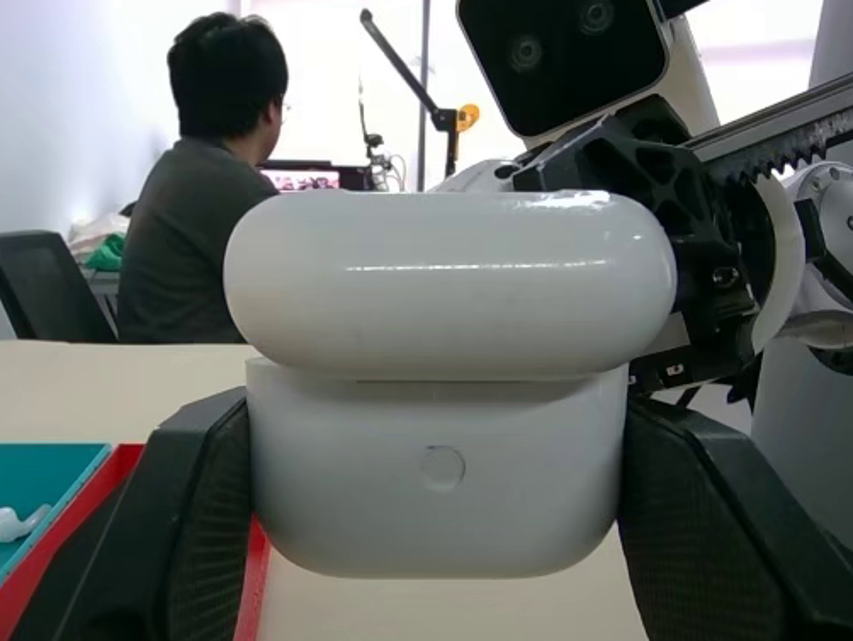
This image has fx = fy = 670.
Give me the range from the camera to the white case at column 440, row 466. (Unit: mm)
84
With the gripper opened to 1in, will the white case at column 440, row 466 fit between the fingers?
no
